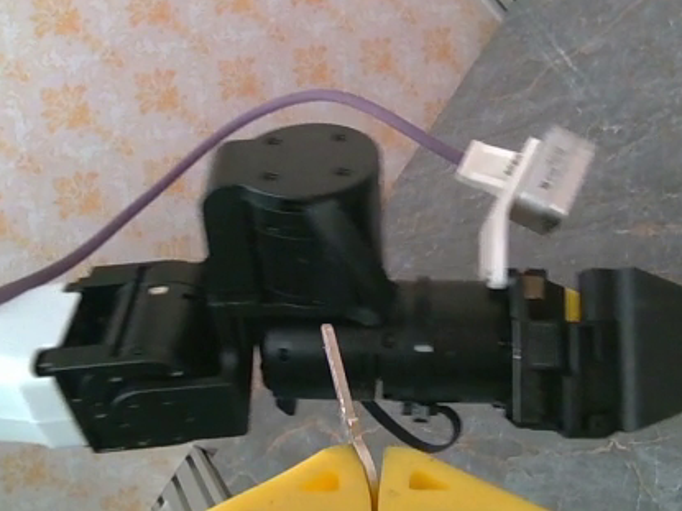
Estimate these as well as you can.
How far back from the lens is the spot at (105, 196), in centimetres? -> 71.7 cm
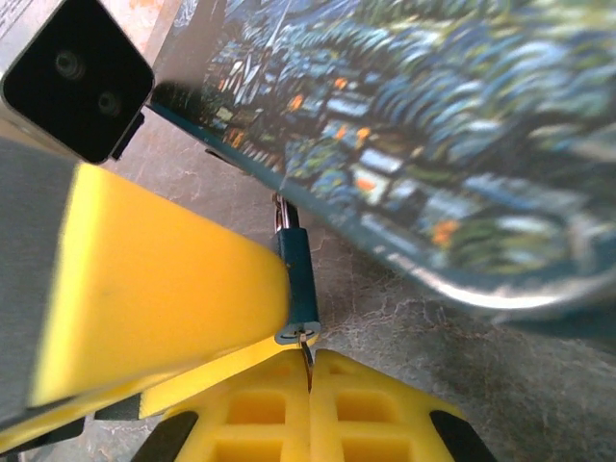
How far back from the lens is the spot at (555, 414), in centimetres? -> 8.6 cm
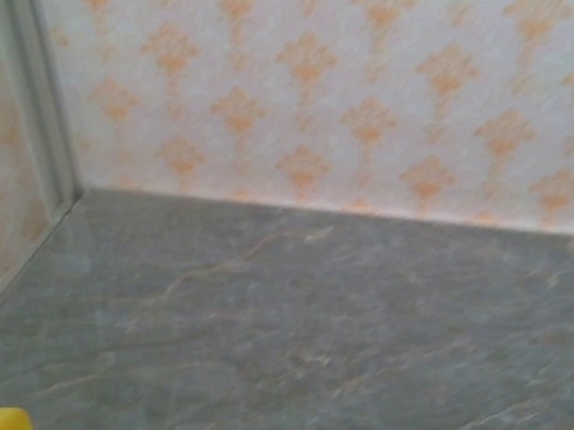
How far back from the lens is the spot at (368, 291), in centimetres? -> 52.0 cm
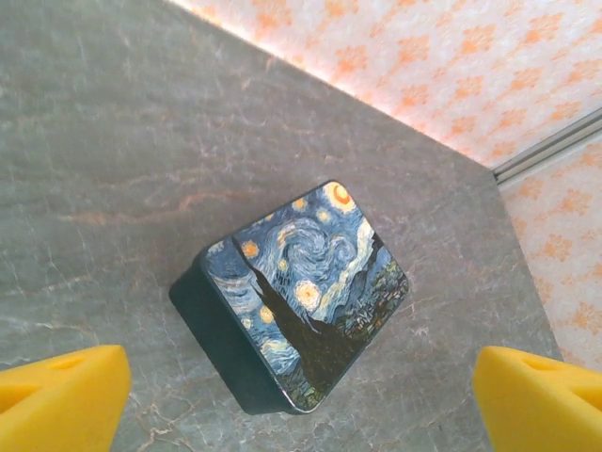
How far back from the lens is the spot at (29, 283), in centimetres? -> 24.4 cm
